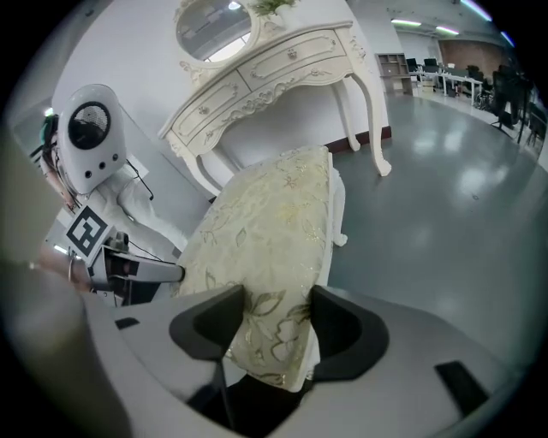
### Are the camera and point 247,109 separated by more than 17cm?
Yes.

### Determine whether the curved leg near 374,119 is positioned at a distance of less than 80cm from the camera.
Yes.

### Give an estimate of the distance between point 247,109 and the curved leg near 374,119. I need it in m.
0.531m.

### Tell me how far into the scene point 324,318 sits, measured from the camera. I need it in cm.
7.5cm.

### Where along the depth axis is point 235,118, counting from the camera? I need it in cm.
43.0cm.

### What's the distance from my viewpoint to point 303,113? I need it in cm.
72.1cm.

